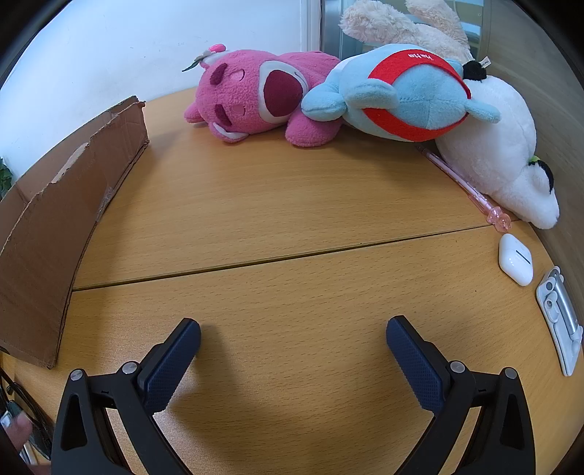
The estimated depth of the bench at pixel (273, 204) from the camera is 170 mm.
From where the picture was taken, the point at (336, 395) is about 92 mm away.
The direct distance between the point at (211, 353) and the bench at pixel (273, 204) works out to 115 mm.
